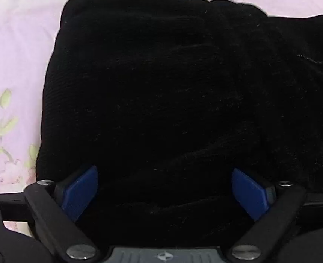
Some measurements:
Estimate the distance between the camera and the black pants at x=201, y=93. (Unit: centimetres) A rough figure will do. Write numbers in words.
Fifteen centimetres
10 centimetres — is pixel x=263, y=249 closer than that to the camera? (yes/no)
Yes
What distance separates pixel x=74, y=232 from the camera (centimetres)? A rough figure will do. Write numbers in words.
Seven centimetres
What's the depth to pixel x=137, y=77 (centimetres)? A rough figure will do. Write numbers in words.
Fifteen centimetres
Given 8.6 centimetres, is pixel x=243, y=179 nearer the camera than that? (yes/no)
No
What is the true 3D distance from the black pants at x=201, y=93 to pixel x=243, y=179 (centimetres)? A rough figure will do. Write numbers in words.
Five centimetres
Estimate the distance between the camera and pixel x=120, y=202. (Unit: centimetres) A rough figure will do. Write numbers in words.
Thirteen centimetres
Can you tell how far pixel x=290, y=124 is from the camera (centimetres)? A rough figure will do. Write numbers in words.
Fourteen centimetres
